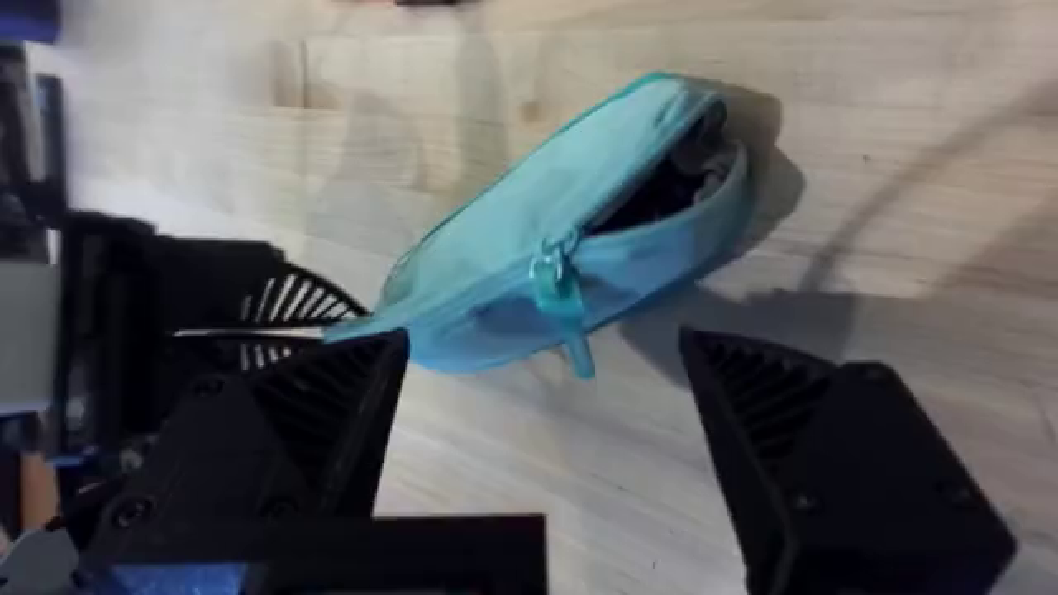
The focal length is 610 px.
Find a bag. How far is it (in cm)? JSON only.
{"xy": [526, 286], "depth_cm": 21.6}
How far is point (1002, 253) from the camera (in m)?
0.208
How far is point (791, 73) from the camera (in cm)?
23.9
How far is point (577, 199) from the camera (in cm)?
21.2
